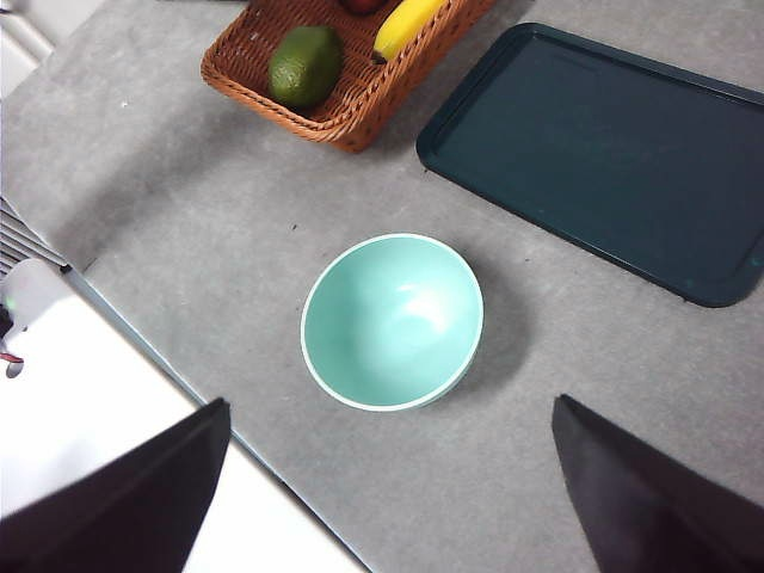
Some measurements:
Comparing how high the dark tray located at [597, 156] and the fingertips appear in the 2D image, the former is higher.
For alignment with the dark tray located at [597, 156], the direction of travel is right.
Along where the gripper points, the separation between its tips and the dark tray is 305 mm.
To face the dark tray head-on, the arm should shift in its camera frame up.
